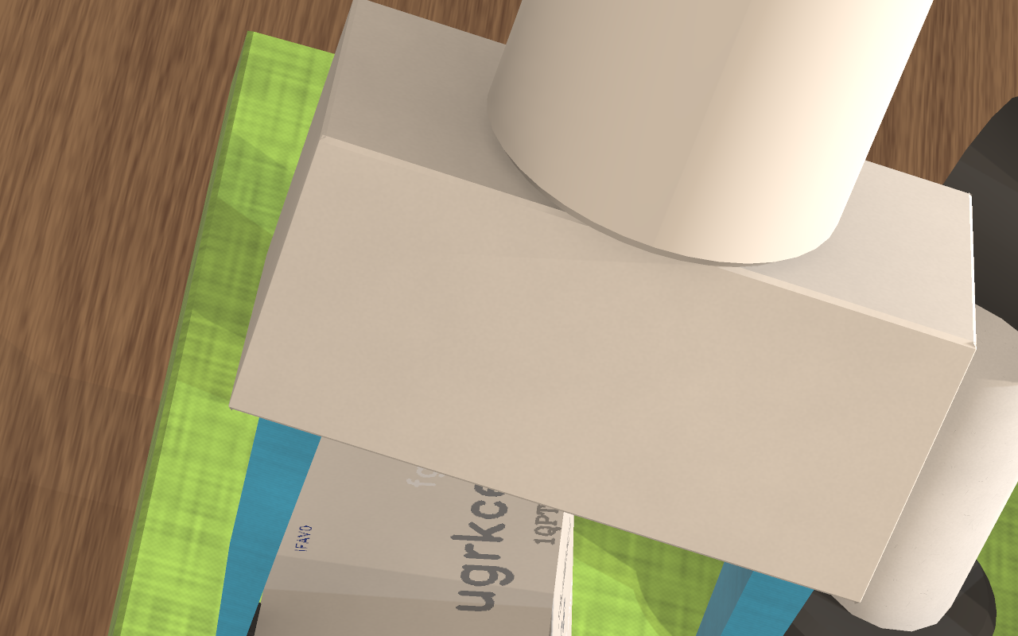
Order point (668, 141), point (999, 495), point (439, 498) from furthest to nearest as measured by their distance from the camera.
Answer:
1. point (999, 495)
2. point (439, 498)
3. point (668, 141)

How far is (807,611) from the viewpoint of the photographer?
4.039 ft

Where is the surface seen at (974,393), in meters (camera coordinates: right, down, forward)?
(0.132, 0.021, 1.168)

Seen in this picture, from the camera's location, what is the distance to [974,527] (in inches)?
47.55

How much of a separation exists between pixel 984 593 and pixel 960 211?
19.12 inches

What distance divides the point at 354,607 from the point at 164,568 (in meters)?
0.39

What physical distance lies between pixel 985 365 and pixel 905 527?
2.73 inches

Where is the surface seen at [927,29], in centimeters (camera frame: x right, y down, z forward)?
(30.8, -21.2, 303.6)

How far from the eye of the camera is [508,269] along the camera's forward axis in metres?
0.75

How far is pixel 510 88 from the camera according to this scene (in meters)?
0.74

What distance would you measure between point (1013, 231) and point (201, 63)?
5.588 ft

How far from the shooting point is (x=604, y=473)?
0.77 meters

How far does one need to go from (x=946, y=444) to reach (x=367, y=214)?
0.47 metres

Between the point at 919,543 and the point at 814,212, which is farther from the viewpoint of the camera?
the point at 919,543

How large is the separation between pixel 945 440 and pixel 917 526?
0.04m

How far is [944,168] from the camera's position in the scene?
292.8cm

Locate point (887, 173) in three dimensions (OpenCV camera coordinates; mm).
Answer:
(72, -28, 790)

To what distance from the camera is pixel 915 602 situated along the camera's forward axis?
4.027ft

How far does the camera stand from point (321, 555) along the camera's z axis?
2.786ft

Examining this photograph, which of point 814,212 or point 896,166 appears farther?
point 896,166

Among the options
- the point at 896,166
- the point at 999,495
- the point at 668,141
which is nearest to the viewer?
the point at 668,141

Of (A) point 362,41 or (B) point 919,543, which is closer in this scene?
(A) point 362,41

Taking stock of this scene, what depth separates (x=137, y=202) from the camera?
8.784ft
